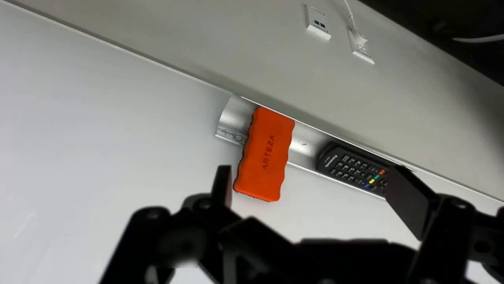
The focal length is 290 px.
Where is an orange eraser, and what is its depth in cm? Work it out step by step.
Position in the image: (261, 168)
Endpoints: (255, 197), (276, 113)
Apparent size = sqrt((276 - 255)^2 + (197 - 113)^2) = 87 px
Real size ≈ 11.1 cm
Depth = focal length * real size / apparent size = 290 * 11.1 / 87 = 37.0 cm
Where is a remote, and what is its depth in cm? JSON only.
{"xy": [357, 168], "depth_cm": 41.1}
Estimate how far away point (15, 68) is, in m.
0.314
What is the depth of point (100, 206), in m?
0.304
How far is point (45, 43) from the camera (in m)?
0.345
